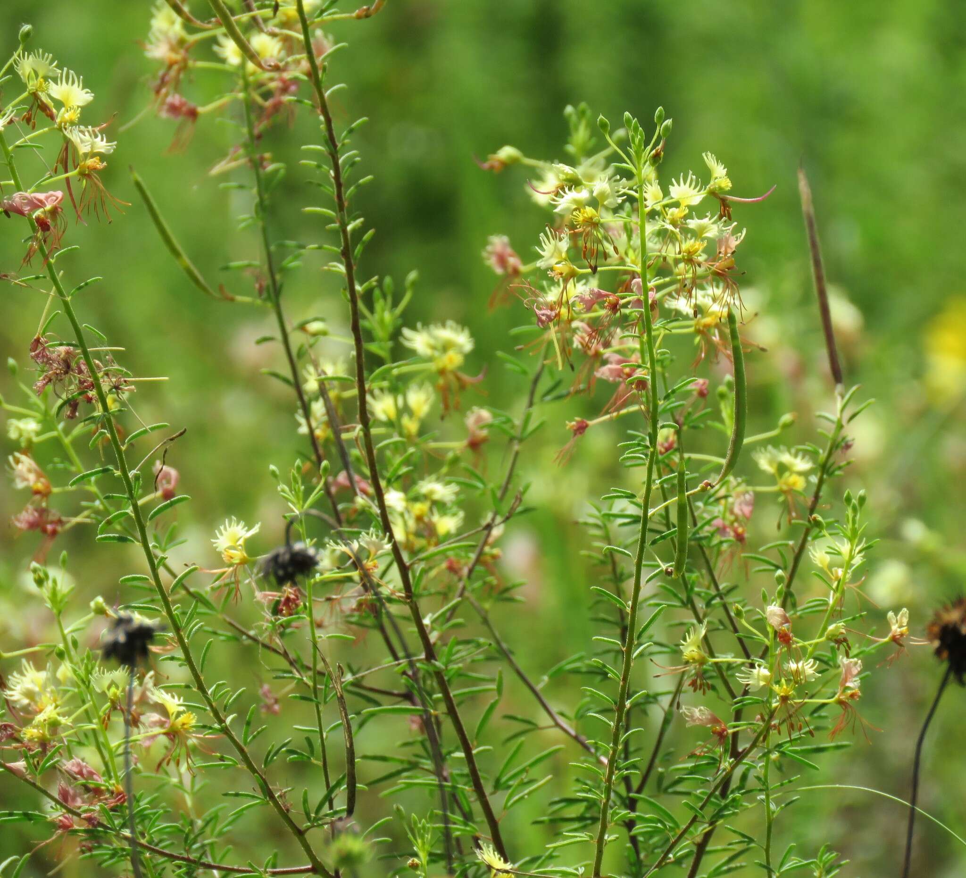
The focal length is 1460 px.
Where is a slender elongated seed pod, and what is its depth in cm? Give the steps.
Location: (738, 401)
Edge pixels: (719, 484), (732, 308)
Apparent size = sqrt((732 - 719)**2 + (484 - 308)**2) = 176 px
Physical size ~ 5.0 cm
Depth = focal length * physical size / apparent size = 1460 * 5.0 / 176 = 41.5 cm
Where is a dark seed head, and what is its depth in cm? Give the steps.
Location: (129, 639)
Edge pixels: (110, 658), (147, 620)
Apparent size = sqrt((147 - 110)**2 + (658 - 620)**2) = 53 px
Physical size ~ 1.4 cm
Depth = focal length * physical size / apparent size = 1460 * 1.4 / 53 = 38.6 cm
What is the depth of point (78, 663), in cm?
48.7
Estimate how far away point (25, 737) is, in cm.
45.9
